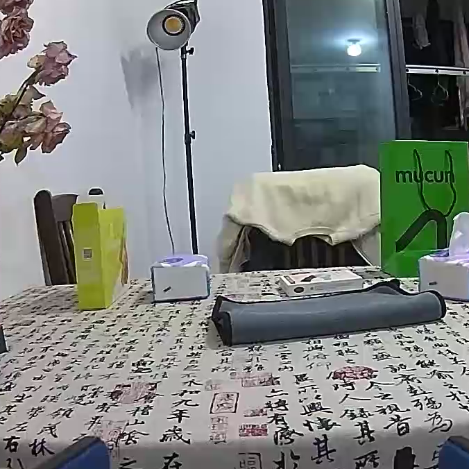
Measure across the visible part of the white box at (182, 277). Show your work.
True size ≈ 10.3 cm
Opposite edges: (152, 279), (210, 276)
Apparent size = √((210 - 152)² + (279 - 276)²) = 58 px
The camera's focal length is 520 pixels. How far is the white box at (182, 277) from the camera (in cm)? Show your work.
Depth = focal length · true size / apparent size = 520 · 10.3 / 58 = 92.3 cm
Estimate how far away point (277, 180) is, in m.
1.845
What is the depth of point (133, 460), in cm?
38.6
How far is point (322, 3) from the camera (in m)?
2.318
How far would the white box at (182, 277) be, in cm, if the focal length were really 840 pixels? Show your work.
Depth = focal length · true size / apparent size = 840 · 10.3 / 58 = 149.2 cm
